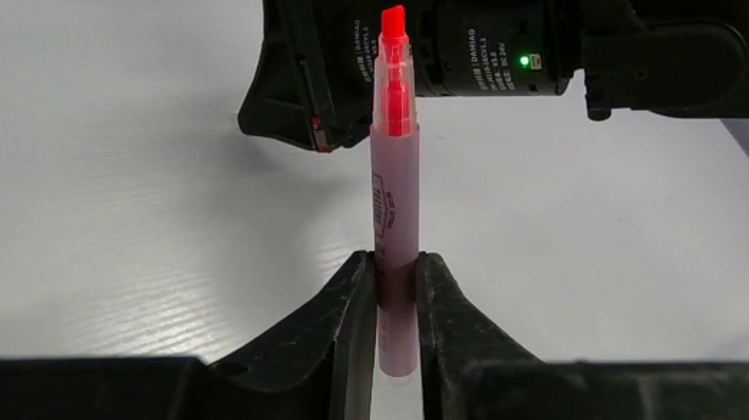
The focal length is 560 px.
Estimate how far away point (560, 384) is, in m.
0.033
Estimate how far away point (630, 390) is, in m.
0.033
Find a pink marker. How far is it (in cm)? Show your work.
Pixel: (393, 132)
Edges: (373, 191), (418, 191)
Size in pixels = 418 − 373 = 45 px
Physical size ≈ 1.0 cm
Distance from the camera = focal length × physical size ÷ size in pixels = 560 × 1.0 ÷ 45 = 12.4 cm
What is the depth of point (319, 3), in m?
0.256
